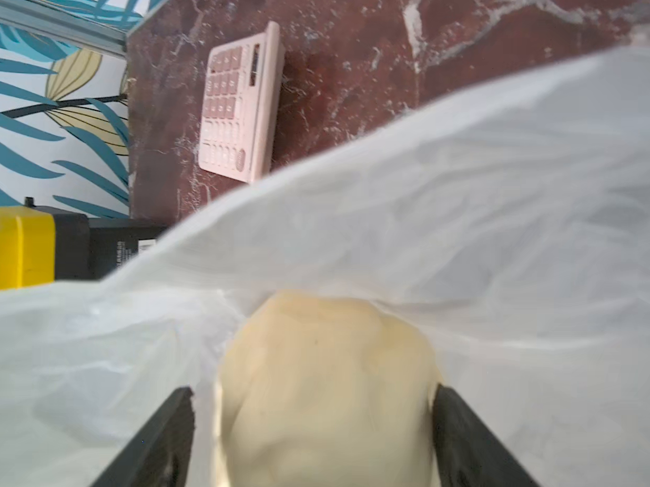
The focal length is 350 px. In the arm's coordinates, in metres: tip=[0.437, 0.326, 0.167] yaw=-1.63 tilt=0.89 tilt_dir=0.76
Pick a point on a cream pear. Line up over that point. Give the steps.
Cream pear: pixel (326, 418)
Spot straight below the gripper: (312, 406)
Error right in the picture ≈ 0.010 m
Error up in the picture ≈ 0.002 m
Picture right, in the arm's axes = (cos(yaw), sin(yaw)) = (cos(-1.63), sin(-1.63)) = (-0.059, -0.998)
Picture up, in the arm's axes = (-sin(yaw), cos(yaw)) = (0.998, -0.059)
Move = error right × picture right + error up × picture up = 0.010 × (-0.059, -0.998) + 0.002 × (0.998, -0.059) = (0.001, -0.010) m
Goal = tip + move = (0.437, 0.326) + (0.001, -0.010) = (0.438, 0.316) m
Length of the move = √(0.001² + (-0.010)²) = 0.010 m
Lined up to begin with (within 0.02 m)? 0.010 < 0.02, so yes
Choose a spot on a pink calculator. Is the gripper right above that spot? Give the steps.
Pink calculator: pixel (242, 101)
Spot straight below the gripper: (312, 406)
Error right in the picture ≈ -0.186 m
Error up in the picture ≈ 0.157 m
Picture right, in the arm's axes = (cos(yaw), sin(yaw)) = (cos(-1.63), sin(-1.63)) = (-0.059, -0.998)
Picture up, in the arm's axes = (-sin(yaw), cos(yaw)) = (0.998, -0.059)
Move = error right × picture right + error up × picture up = -0.186 × (-0.059, -0.998) + 0.157 × (0.998, -0.059) = (0.168, 0.176) m
Goal = tip + move = (0.437, 0.326) + (0.168, 0.176) = (0.605, 0.502) m
Length of the move = √(0.168² + 0.176²) = 0.243 m
Lined up (within 0.02 m)? 0.243 ≥ 0.02, so no
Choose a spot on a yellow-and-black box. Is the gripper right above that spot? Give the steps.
Yellow-and-black box: pixel (20, 248)
Spot straight below the gripper: (312, 406)
Error right in the picture ≈ -0.336 m
Error up in the picture ≈ 0.033 m
Picture right, in the arm's axes = (cos(yaw), sin(yaw)) = (cos(-1.63), sin(-1.63)) = (-0.059, -0.998)
Picture up, in the arm's axes = (-sin(yaw), cos(yaw)) = (0.998, -0.059)
Move = error right × picture right + error up × picture up = -0.336 × (-0.059, -0.998) + 0.033 × (0.998, -0.059) = (0.053, 0.333) m
Goal = tip + move = (0.437, 0.326) + (0.053, 0.333) = (0.490, 0.659) m
Length of the move = √(0.053² + 0.333²) = 0.337 m
Lined up (within 0.02 m)? 0.337 ≥ 0.02, so no
